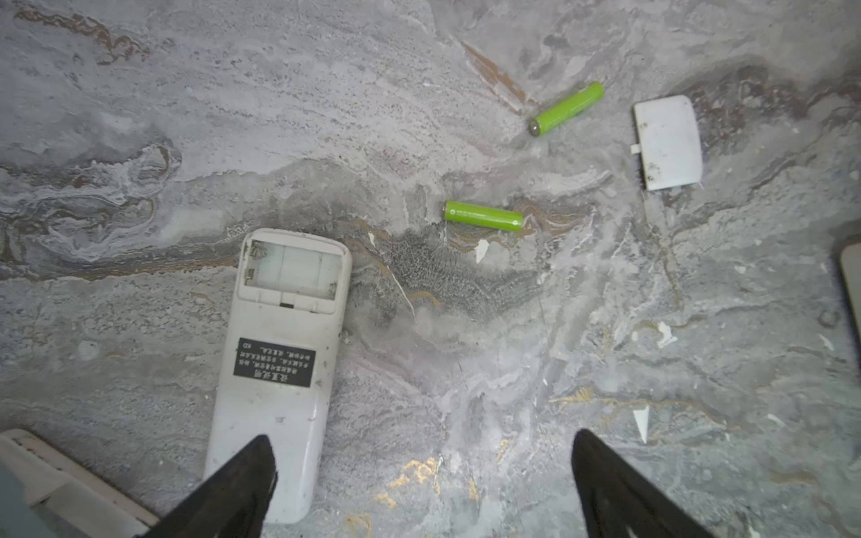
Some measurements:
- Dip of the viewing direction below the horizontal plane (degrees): 84°
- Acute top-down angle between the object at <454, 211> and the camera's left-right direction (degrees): 8°
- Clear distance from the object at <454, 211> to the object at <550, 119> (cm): 4.4 cm
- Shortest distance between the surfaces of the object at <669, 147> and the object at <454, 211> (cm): 7.9 cm
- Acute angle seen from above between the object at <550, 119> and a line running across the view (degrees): 29°
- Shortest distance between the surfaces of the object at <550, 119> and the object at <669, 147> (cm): 2.5 cm
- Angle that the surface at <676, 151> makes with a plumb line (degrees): 85°
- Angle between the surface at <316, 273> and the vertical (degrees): 86°
